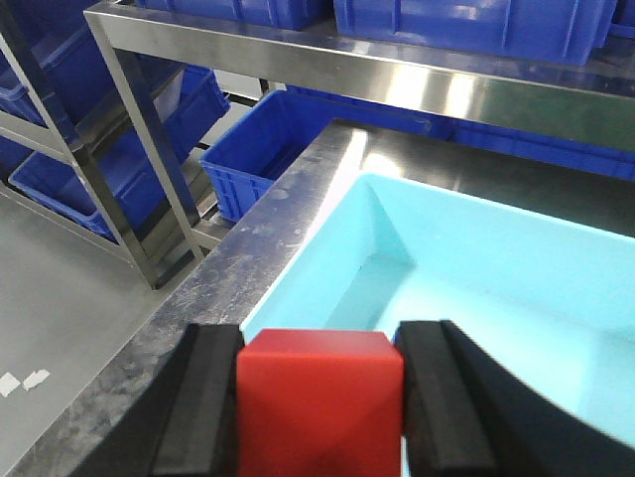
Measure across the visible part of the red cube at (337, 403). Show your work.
True size ~ 3.2 cm
Edge pixels: (238, 403), (401, 403)
Size in pixels = 401 - 238 = 163 px
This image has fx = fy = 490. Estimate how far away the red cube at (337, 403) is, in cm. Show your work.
Distance from the camera = focal length * true size / size in pixels = 490 * 3.2 / 163 = 9.6 cm
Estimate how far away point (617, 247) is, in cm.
34.4
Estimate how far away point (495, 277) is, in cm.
42.3
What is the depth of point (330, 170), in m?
0.596
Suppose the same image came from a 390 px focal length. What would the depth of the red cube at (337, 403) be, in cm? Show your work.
Distance from the camera = focal length * true size / size in pixels = 390 * 3.2 / 163 = 7.7 cm
